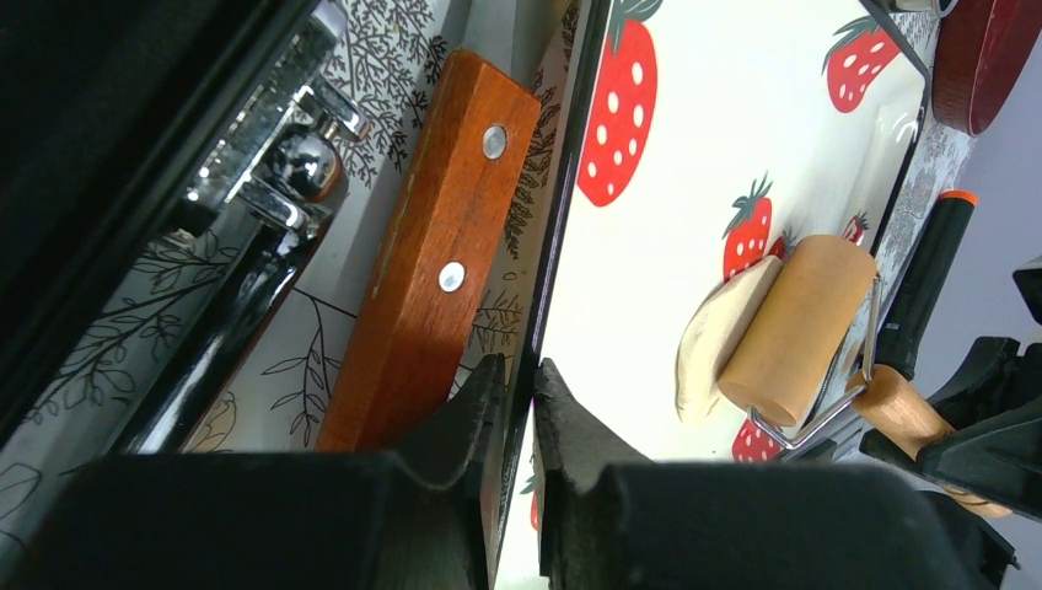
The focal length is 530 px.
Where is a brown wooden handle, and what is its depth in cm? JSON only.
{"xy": [411, 331], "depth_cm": 11.2}
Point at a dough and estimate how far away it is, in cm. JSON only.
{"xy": [721, 320], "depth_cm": 24.7}
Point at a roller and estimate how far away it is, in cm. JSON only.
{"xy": [772, 375], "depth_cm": 24.3}
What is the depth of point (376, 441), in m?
0.11
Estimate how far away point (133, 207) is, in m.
0.05
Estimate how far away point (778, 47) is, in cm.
20.7
